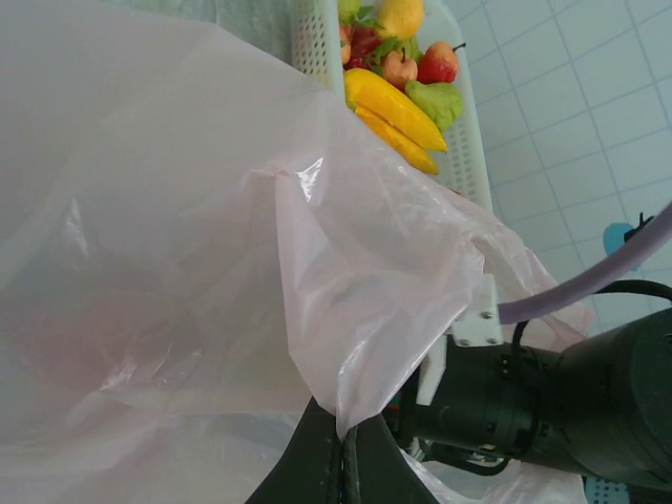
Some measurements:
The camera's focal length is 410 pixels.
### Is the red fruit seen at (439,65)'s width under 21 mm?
no

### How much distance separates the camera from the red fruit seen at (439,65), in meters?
0.519 m

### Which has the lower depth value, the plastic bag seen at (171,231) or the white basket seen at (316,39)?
the plastic bag

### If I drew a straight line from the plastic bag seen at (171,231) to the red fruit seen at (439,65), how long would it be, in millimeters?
422 mm

